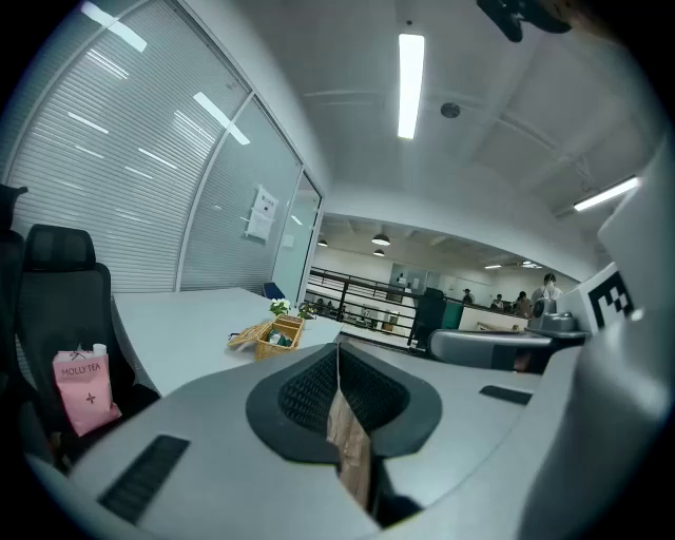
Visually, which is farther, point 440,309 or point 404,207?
point 404,207

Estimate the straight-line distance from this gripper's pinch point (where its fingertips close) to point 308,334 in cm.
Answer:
76.4

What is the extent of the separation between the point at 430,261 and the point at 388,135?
12.114ft

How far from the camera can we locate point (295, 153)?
1.657 metres

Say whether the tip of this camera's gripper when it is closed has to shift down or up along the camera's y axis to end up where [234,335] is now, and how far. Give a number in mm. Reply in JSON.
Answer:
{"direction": "down", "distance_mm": 236}

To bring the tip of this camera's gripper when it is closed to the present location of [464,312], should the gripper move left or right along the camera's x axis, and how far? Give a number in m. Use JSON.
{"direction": "right", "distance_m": 2.194}

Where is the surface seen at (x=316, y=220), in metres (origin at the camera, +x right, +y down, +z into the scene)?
(-0.366, -0.850, 2.831)

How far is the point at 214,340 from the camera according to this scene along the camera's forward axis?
48.9 centimetres

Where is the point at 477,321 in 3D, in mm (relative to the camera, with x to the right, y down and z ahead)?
(2440, 940, 2163)

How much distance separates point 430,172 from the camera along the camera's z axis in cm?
252.8

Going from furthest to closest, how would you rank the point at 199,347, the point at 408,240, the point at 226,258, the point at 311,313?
1. the point at 408,240
2. the point at 226,258
3. the point at 311,313
4. the point at 199,347

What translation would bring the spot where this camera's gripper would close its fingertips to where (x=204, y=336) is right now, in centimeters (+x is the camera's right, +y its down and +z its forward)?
(-52.0, 21.6, 37.0)

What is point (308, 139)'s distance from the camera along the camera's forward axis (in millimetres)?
1808

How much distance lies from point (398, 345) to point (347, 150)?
3.995m

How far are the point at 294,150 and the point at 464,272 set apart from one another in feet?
17.883

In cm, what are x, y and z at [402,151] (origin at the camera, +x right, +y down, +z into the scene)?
(130.1, -231.3, 262.6)

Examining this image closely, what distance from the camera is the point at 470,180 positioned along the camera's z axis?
91.99 inches

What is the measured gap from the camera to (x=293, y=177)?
1797 mm

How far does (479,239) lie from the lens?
2296mm

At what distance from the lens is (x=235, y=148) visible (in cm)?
93.5

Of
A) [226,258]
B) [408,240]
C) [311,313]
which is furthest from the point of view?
[408,240]

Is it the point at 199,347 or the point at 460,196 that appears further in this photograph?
the point at 460,196

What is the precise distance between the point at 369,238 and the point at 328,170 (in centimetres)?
264.9

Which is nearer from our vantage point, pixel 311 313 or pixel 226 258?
pixel 311 313

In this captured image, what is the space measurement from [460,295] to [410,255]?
2.070m

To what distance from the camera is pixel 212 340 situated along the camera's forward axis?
0.483 metres

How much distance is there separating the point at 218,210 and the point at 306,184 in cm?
157.1
